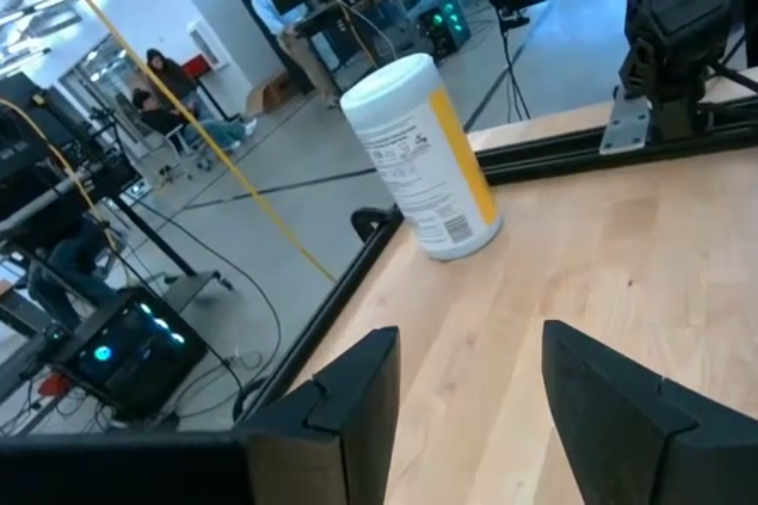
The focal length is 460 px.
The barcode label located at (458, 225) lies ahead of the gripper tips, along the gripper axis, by 0.39m.
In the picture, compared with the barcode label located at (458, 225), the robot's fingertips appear lower.
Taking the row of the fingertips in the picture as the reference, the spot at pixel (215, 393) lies below it.
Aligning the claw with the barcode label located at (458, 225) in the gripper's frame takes 0.02m to the right and 0.08m down.
